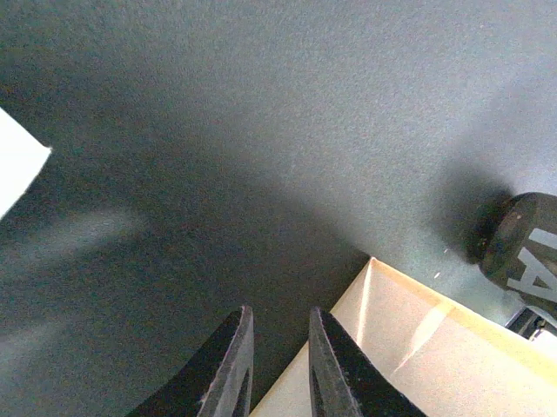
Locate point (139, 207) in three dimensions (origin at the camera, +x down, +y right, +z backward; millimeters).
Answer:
(-1, -34, -81)

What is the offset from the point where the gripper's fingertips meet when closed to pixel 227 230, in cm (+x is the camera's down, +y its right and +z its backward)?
(-2.7, -1.6, -0.4)

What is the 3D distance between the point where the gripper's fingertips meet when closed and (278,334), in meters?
0.044

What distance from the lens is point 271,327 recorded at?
13.1 cm

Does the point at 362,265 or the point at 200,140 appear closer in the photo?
the point at 200,140

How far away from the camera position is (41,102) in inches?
2.45

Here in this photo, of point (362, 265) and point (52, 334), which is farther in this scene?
point (362, 265)

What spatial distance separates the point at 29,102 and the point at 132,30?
0.076 ft

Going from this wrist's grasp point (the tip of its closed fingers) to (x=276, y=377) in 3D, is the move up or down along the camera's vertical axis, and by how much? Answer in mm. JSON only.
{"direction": "down", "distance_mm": 40}

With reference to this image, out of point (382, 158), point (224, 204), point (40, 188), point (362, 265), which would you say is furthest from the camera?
point (362, 265)

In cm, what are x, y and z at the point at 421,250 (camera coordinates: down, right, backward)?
(2.1, 7.5, -18.0)

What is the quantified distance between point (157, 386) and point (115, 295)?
41 mm

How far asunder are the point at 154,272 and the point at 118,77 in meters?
0.049

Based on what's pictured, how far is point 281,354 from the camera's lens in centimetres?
14.4

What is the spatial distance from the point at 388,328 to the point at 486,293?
8.40 inches

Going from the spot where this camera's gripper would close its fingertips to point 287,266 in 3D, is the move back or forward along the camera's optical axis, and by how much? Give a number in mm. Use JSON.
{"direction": "forward", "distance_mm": 26}

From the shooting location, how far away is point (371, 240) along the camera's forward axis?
14.7 centimetres

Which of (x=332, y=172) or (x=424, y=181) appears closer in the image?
(x=332, y=172)

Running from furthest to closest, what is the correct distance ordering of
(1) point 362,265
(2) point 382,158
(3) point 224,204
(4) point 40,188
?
(1) point 362,265 → (2) point 382,158 → (3) point 224,204 → (4) point 40,188

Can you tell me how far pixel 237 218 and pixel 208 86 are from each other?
0.124 ft

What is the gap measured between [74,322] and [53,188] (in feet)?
0.118

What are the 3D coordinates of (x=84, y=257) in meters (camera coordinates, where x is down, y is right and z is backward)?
(0.011, -0.045, -0.079)

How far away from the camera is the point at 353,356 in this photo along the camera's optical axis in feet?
0.215

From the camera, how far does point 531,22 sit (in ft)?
0.487

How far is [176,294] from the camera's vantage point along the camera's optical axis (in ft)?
0.324

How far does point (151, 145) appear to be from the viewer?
0.253 ft

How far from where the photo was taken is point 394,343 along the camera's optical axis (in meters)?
0.121
